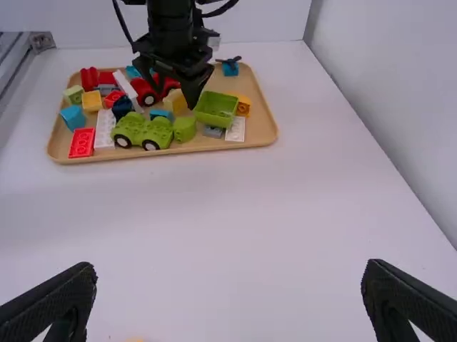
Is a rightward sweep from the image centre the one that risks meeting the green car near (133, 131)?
No
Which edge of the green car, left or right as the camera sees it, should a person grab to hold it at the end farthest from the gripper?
Left
